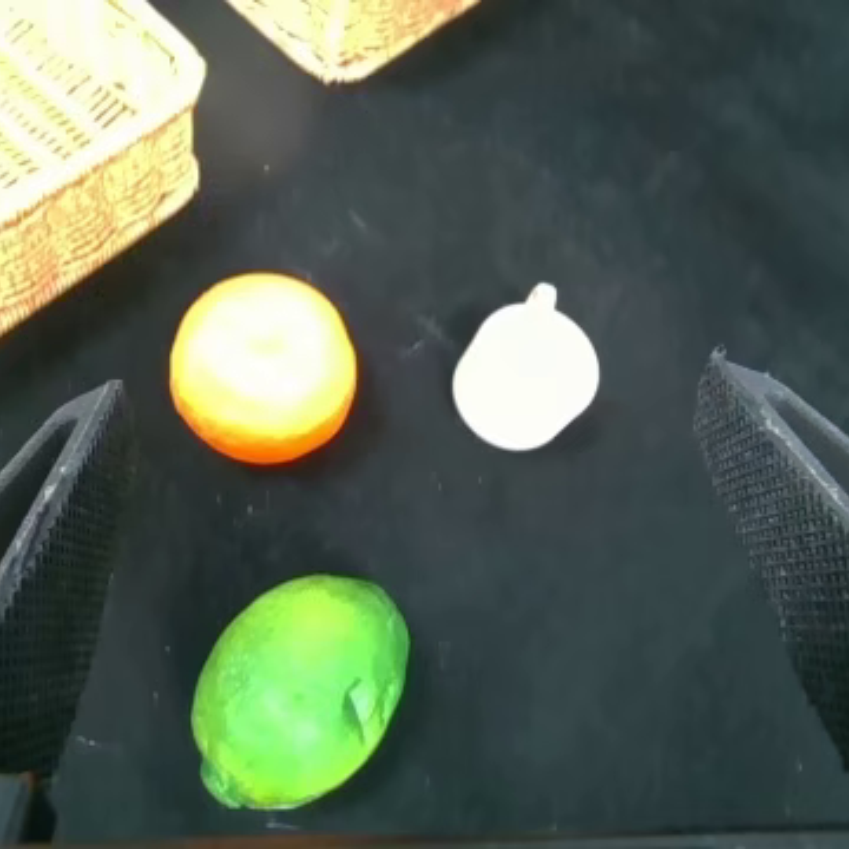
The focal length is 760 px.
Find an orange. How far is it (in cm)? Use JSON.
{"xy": [260, 362], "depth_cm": 28.0}
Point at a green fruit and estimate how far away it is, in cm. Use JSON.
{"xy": [303, 675], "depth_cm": 23.4}
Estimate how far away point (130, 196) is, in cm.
32.7
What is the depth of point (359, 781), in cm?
27.3
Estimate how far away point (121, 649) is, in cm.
28.0
